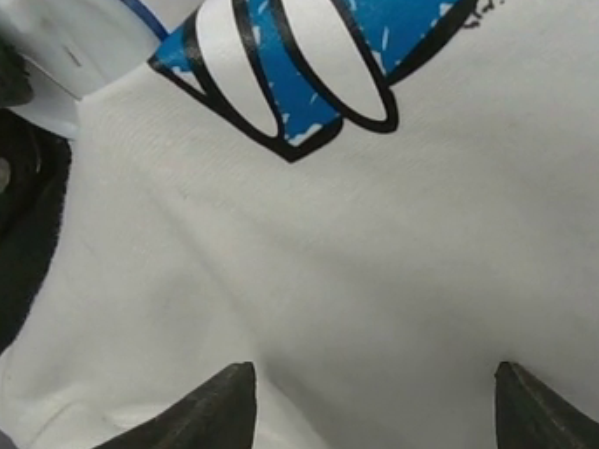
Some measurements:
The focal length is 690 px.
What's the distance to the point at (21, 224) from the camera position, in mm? The point at (21, 224) sits about 404 millimetres away.
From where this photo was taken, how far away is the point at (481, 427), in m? Close to 0.172 metres.
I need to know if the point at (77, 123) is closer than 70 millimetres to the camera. No
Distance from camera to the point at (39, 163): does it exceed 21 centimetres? Yes
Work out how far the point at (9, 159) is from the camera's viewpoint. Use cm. About 40.6 centimetres.
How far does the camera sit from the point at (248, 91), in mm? Maybe 119 millimetres.
